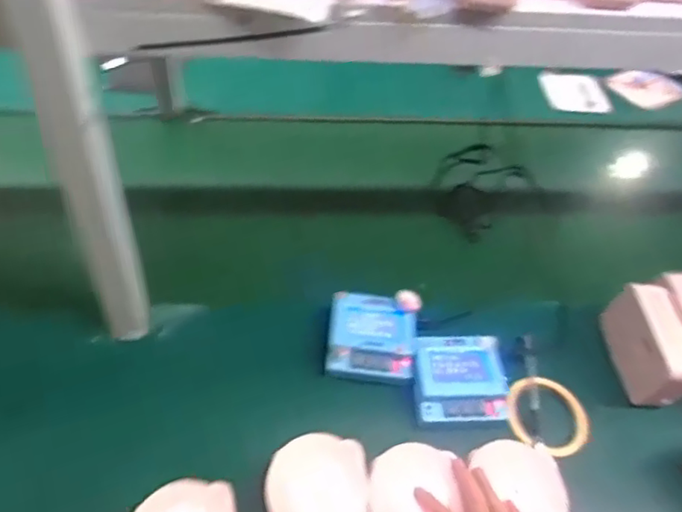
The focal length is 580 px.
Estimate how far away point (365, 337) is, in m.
0.711
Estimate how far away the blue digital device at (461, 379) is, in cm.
70.2
